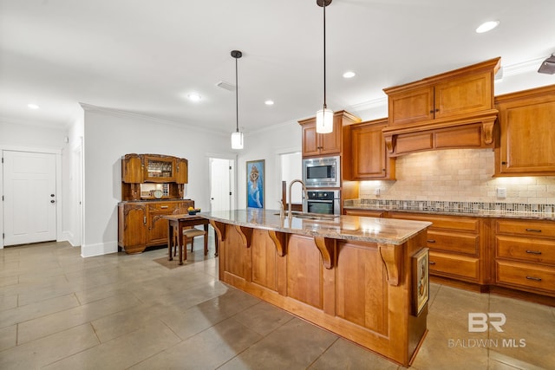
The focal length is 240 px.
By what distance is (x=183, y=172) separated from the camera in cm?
529

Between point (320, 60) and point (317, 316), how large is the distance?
8.78 ft

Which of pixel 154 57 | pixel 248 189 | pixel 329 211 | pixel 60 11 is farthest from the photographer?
pixel 248 189

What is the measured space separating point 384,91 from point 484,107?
1.17m

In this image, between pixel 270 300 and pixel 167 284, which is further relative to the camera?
pixel 167 284

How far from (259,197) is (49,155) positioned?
4.76 meters

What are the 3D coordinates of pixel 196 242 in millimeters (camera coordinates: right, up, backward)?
(-1786, -1260, -5348)

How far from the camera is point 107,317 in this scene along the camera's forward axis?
2289 mm

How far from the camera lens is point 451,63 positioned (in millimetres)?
2844

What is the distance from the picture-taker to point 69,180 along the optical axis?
5633mm

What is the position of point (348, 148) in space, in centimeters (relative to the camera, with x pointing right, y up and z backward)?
(119, 61, -409)

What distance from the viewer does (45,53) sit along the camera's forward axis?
261 cm

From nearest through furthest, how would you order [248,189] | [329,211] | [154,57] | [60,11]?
[60,11]
[154,57]
[329,211]
[248,189]

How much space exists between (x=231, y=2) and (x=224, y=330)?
2690 mm

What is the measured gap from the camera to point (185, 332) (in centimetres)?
204

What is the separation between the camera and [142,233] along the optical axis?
4488mm

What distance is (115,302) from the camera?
257 centimetres

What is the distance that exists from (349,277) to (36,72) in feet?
14.1

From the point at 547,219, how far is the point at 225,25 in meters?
3.63

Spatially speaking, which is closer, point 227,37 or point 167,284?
point 227,37

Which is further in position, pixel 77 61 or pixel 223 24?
pixel 77 61

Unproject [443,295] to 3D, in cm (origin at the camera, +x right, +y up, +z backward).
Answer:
(183, -122, -267)

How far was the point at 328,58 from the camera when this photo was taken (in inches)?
109
